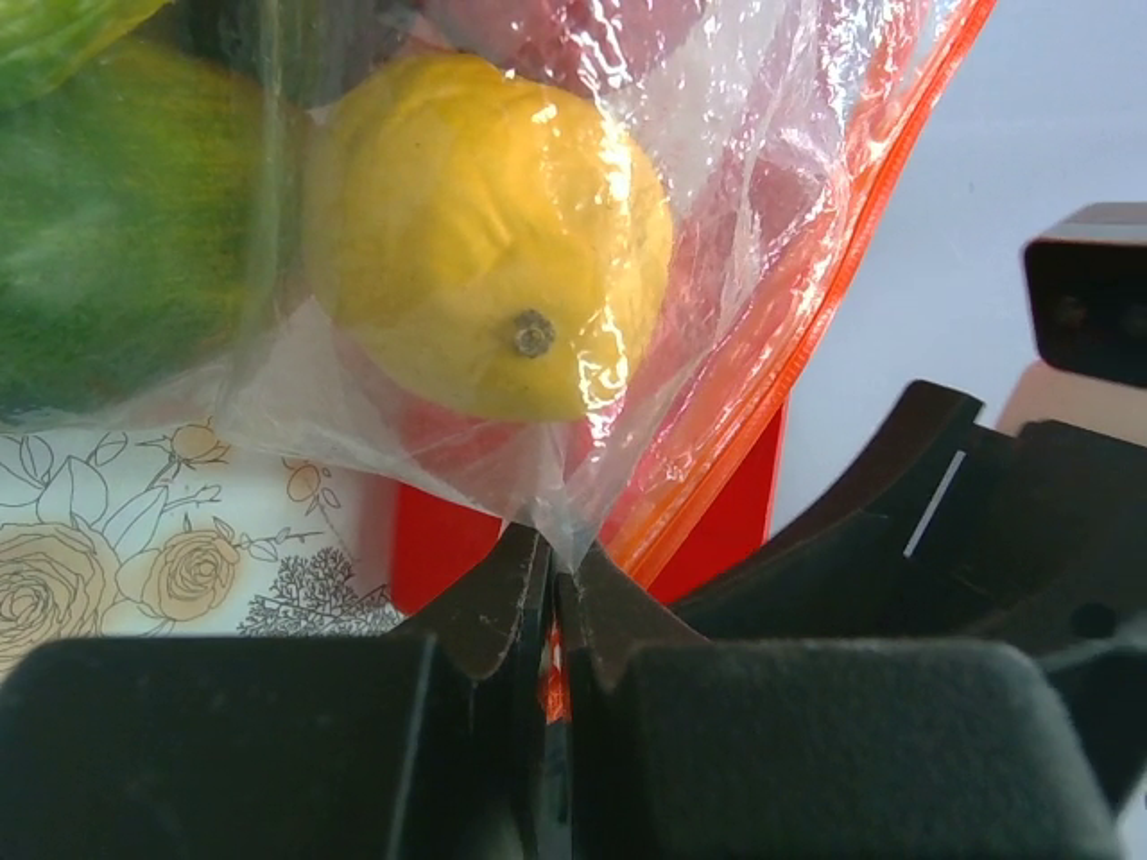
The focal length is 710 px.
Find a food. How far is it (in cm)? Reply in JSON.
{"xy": [488, 237], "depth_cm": 9.1}
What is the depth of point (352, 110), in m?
0.10
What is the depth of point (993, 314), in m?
0.65
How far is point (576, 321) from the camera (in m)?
0.10
